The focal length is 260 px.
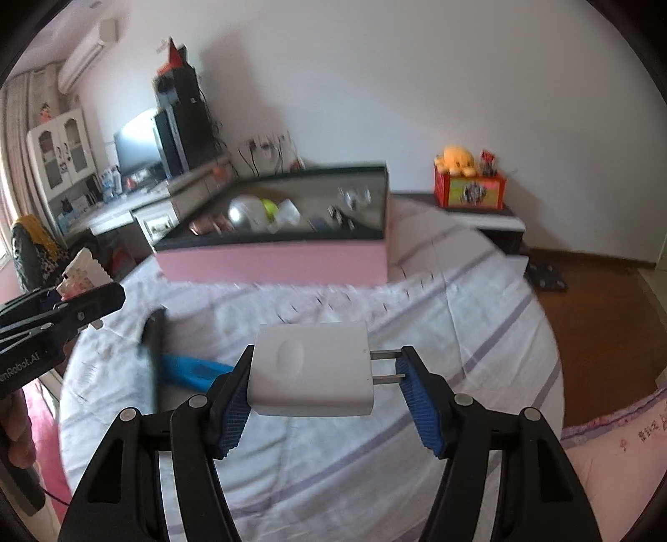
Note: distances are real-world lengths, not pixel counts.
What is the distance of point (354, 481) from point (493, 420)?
86 mm

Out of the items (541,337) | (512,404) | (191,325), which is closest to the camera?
(512,404)

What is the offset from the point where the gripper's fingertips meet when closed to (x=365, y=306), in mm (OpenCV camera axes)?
(30, -19, 83)

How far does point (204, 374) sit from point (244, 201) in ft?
0.63

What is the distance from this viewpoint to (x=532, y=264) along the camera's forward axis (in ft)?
3.95

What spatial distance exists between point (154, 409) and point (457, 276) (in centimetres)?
27.3

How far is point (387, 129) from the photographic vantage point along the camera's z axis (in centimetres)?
104.8

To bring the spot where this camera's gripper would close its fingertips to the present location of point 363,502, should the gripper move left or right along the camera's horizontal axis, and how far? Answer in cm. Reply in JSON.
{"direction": "right", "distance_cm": 1.7}

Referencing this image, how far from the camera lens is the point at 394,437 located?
12.5cm

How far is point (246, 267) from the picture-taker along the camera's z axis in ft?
0.82

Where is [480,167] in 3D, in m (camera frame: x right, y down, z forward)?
(0.748, -0.581, 1.005)

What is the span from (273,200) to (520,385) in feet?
1.46

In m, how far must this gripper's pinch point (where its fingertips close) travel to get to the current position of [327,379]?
0.04

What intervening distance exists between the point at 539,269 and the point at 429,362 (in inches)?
61.83

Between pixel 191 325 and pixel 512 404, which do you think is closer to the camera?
pixel 512 404

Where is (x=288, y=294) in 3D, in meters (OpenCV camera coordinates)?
(-0.037, 0.008, 0.242)

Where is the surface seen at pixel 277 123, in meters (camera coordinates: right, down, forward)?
(-0.255, -0.825, 1.106)

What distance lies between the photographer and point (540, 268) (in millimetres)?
1167

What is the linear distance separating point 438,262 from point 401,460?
0.19 m

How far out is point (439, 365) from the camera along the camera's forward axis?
0.16 m

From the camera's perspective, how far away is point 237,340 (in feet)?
0.67

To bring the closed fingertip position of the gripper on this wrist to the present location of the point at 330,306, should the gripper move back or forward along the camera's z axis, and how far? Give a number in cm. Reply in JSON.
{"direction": "forward", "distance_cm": 9.0}

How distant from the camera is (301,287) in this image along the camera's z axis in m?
0.24

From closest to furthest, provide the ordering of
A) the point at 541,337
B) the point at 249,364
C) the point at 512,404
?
the point at 249,364
the point at 512,404
the point at 541,337

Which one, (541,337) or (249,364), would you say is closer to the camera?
(249,364)

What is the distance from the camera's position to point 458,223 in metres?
0.30
